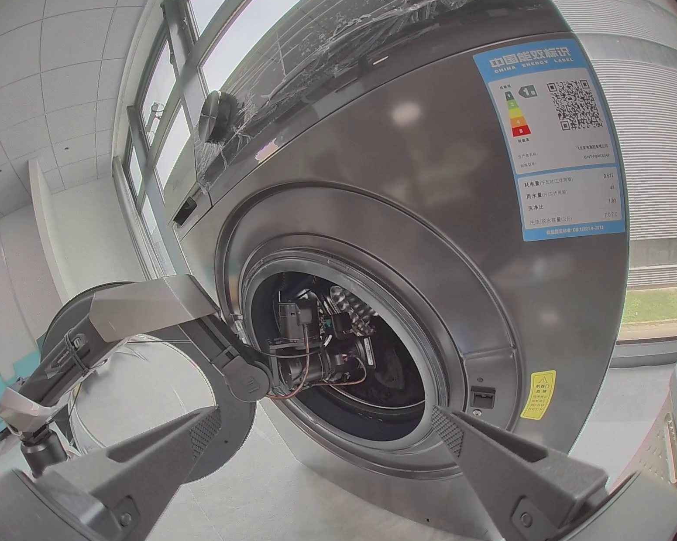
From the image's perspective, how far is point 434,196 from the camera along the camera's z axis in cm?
13.5

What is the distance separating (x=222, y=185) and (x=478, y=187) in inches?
10.06

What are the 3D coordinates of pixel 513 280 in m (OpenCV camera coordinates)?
(0.109, 0.004, 0.123)

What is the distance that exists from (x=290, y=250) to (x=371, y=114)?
14.7 cm

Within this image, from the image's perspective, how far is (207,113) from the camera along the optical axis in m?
0.203

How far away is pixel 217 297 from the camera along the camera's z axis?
1.243 ft

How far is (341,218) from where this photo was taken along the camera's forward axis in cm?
18.4

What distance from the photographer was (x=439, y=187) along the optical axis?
131 millimetres

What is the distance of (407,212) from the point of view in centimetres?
15.0

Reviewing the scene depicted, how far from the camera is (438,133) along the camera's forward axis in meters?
0.118

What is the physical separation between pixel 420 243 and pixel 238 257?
0.242m

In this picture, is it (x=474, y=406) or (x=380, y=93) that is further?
(x=474, y=406)

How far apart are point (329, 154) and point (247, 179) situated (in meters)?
0.103

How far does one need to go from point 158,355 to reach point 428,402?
1.332 feet

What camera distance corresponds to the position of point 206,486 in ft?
1.553

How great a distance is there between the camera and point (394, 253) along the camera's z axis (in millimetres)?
170

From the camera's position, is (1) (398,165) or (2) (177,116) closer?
(1) (398,165)

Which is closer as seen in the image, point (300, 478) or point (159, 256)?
point (300, 478)

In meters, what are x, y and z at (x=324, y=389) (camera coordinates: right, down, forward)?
(-0.024, 0.229, 0.402)

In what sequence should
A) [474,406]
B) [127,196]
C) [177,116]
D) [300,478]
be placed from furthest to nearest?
[127,196]
[177,116]
[300,478]
[474,406]

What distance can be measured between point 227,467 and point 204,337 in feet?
2.342

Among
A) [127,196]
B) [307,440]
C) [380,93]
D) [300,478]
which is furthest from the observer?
[127,196]

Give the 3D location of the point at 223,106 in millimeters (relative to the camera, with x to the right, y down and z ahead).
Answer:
(-117, -179, 197)
